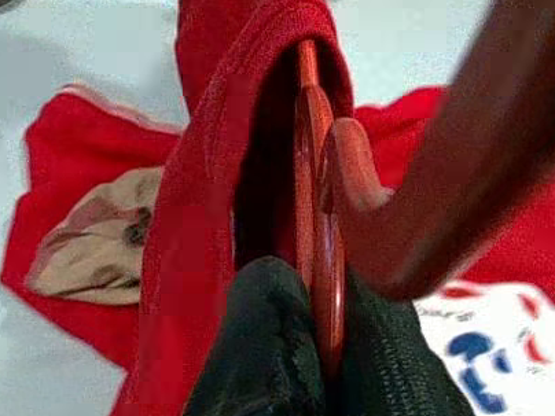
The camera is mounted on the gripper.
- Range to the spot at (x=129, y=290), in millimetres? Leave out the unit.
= 242
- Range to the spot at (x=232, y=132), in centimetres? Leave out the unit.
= 12.2
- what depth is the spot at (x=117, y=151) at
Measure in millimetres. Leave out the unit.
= 307
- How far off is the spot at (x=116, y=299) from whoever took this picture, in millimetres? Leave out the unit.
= 241
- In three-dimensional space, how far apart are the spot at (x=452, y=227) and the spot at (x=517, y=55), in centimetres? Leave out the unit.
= 1.6
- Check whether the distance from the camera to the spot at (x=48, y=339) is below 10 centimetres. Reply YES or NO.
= NO.
